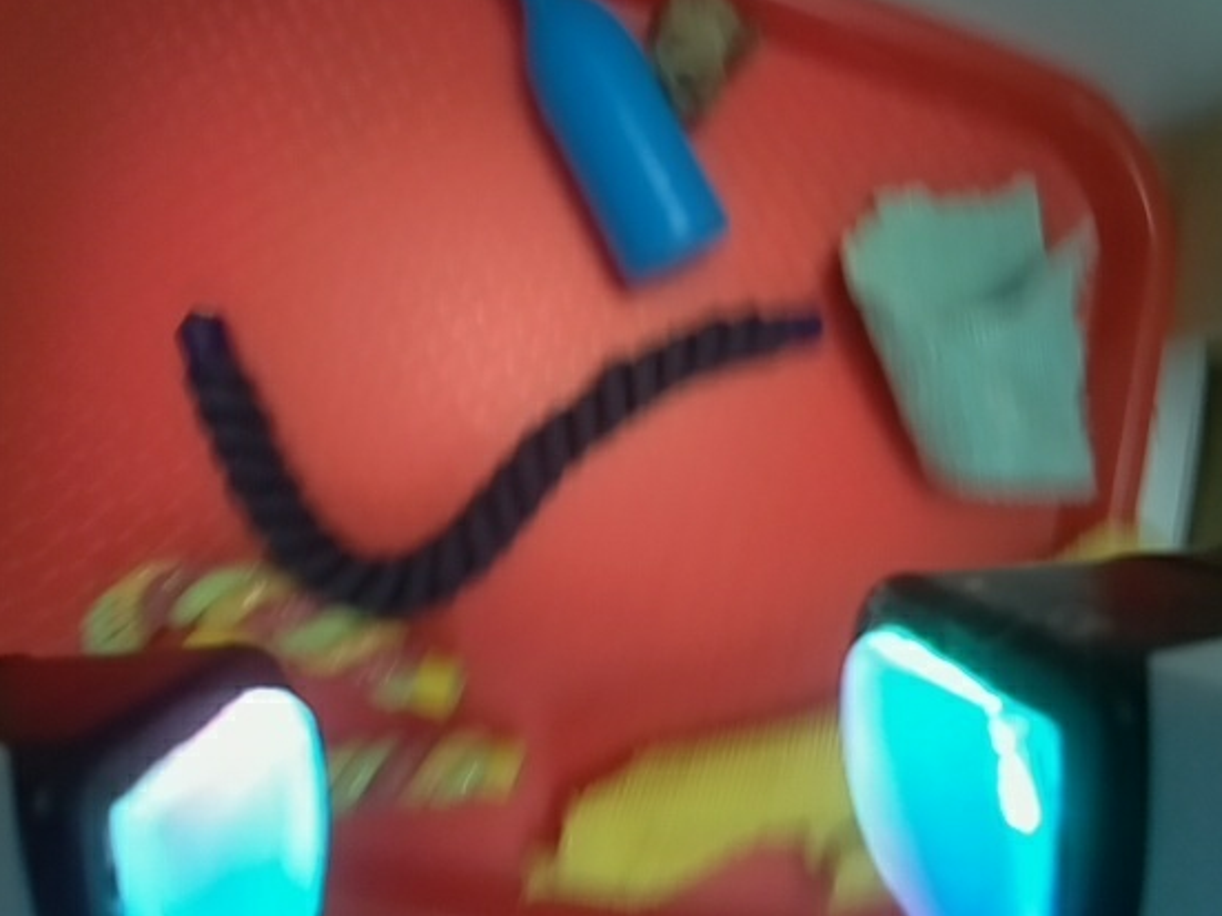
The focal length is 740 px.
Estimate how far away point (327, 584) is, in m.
0.192
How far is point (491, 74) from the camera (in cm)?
21.4
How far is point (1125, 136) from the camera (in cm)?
23.1
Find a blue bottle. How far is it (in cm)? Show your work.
Position in the image: (608, 98)
Edges: (542, 112), (648, 60)
Apparent size = sqrt((648 - 542)^2 + (112 - 60)^2) = 118 px
True size ≈ 3.2 cm
Distance = focal length * true size / apparent size = 740 * 3.2 / 118 = 20.1 cm
